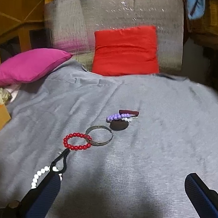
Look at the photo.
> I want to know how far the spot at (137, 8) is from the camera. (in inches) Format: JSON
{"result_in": 32.6}
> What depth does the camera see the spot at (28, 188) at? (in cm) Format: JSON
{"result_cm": 22.5}
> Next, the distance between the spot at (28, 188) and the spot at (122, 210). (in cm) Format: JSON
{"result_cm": 18.1}
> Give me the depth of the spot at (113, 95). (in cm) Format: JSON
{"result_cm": 53.2}
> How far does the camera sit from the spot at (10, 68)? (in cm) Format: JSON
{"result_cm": 60.4}
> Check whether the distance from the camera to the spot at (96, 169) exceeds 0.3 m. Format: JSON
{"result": false}
